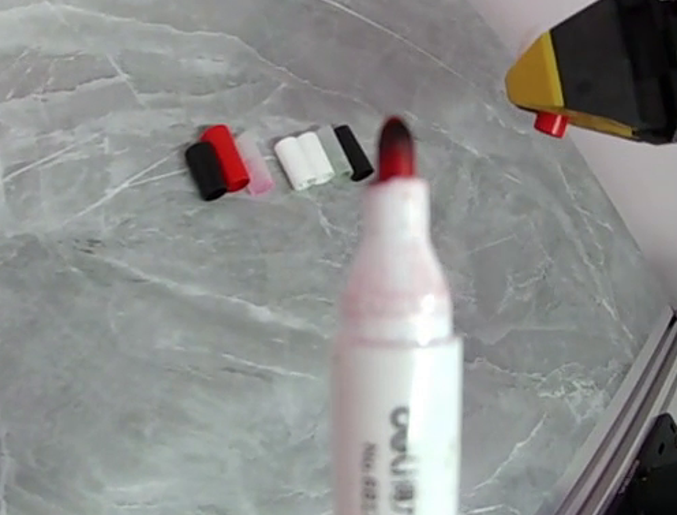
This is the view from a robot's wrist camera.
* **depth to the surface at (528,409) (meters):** 0.374
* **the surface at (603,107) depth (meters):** 0.218
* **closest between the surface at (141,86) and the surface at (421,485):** surface at (421,485)
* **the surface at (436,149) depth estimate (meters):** 0.442
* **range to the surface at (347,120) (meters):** 0.404
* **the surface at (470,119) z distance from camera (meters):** 0.489
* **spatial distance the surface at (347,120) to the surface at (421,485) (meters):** 0.365
